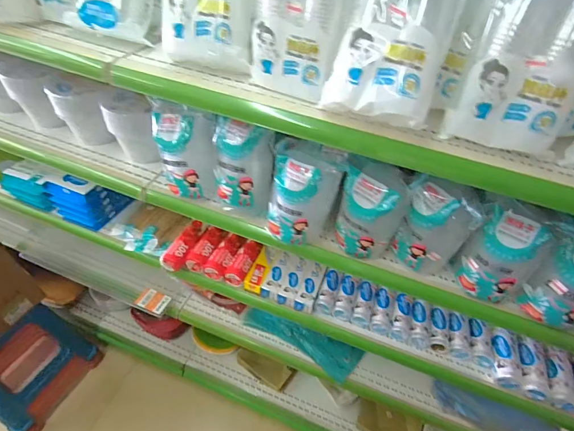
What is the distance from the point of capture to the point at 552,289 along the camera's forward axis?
0.599m

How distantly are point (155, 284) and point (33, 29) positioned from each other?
3.040 feet

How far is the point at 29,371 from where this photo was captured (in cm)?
142.1

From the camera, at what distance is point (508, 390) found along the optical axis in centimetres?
88.0

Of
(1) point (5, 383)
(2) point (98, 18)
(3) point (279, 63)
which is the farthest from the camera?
(1) point (5, 383)

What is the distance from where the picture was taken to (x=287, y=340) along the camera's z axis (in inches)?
47.19

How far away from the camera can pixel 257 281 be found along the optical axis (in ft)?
3.104

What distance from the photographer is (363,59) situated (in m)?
0.453

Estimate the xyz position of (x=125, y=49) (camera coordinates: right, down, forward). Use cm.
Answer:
(-30.5, -31.5, 65.7)

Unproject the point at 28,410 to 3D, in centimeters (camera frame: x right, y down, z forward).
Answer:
(-109.0, 82.5, 148.3)

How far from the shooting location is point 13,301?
112.7 centimetres

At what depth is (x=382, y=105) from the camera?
18.03 inches

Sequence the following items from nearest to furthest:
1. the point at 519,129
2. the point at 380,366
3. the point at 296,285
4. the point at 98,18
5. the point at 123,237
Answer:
the point at 519,129
the point at 98,18
the point at 296,285
the point at 123,237
the point at 380,366

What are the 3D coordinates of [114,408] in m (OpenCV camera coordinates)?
(-0.850, 0.955, 1.727)

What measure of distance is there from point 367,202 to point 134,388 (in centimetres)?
172.8

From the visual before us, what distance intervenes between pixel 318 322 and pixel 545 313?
533mm

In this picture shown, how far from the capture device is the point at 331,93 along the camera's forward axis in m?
0.485

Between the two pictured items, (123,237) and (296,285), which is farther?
(123,237)

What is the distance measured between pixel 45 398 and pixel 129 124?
4.660ft

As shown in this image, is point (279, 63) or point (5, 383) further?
point (5, 383)

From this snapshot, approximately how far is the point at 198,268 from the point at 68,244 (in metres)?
0.837

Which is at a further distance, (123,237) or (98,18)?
(123,237)

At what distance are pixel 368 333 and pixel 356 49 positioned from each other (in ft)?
2.409
